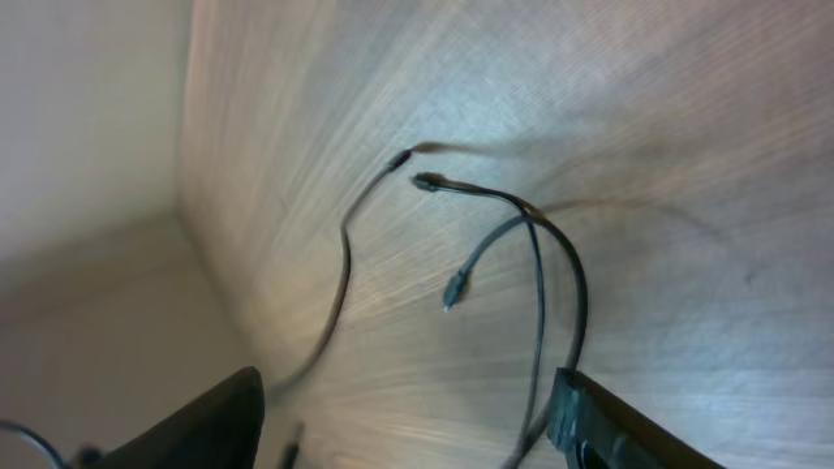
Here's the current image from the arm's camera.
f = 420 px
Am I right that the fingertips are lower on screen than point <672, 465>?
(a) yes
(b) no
(b) no

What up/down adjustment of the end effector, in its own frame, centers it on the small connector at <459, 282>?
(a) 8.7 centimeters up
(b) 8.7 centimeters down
(b) 8.7 centimeters down

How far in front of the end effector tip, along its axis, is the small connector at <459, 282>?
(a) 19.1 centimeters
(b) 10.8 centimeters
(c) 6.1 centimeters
(a) 19.1 centimeters

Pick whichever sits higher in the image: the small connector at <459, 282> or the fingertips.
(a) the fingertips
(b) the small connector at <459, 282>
(b) the small connector at <459, 282>

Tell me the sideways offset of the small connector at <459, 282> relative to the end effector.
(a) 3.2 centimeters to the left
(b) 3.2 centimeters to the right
(b) 3.2 centimeters to the right

